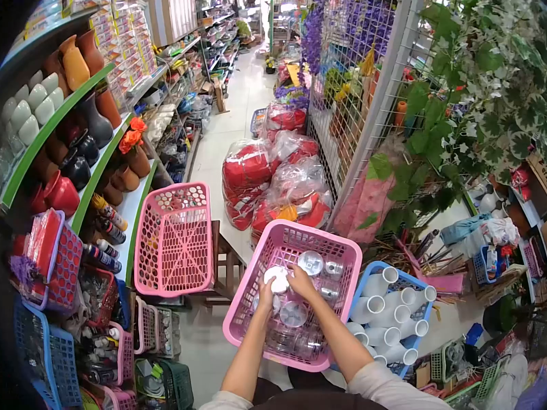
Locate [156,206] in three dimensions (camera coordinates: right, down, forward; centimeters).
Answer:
(-54.3, 1.0, 86.3)

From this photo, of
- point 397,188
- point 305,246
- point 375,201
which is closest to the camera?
point 397,188

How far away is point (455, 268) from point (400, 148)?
0.814 meters

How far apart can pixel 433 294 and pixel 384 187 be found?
16.21 inches

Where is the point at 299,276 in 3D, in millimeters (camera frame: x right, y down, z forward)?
(67, 194, 539)

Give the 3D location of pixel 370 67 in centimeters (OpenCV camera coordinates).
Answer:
(28.1, -41.5, 48.0)

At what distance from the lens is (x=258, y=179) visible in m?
1.389

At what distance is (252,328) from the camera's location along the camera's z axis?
44.0 centimetres

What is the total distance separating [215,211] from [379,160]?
5.157ft

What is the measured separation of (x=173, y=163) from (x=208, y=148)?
1.888ft

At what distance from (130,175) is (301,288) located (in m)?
1.077

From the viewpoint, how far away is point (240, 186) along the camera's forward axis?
1393 millimetres

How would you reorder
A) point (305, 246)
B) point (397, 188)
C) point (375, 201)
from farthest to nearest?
1. point (305, 246)
2. point (375, 201)
3. point (397, 188)

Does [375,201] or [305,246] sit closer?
[375,201]

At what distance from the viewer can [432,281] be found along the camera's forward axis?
32.38 inches

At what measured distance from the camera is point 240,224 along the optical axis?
5.175 feet

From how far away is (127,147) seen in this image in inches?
35.29

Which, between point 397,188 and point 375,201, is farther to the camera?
point 375,201

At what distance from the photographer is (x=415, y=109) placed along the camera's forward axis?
1.562 feet

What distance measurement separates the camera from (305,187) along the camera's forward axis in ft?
3.471

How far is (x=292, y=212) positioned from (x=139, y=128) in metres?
0.920

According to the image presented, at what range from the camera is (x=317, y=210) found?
1.013 meters
